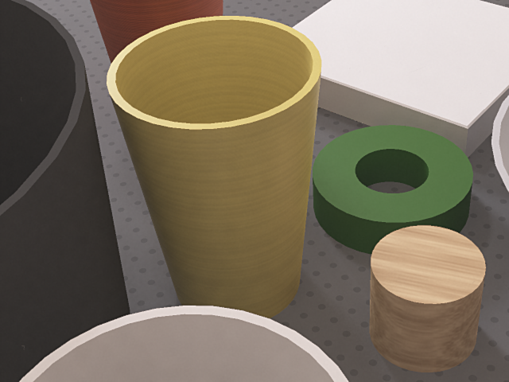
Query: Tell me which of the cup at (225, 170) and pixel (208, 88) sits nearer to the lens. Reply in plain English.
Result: Pretty sure it's the cup at (225, 170).
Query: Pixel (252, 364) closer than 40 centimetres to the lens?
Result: yes
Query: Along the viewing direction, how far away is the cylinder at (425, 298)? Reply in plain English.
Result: That's 30.6 centimetres.
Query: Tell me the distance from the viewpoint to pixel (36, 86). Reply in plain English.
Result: Roughly 34.9 centimetres.
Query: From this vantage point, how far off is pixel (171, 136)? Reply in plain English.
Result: It's roughly 28.2 centimetres from the lens.
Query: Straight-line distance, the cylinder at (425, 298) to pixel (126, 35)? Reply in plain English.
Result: Close to 19.2 centimetres.
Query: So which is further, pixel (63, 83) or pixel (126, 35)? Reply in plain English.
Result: Probably pixel (126, 35).
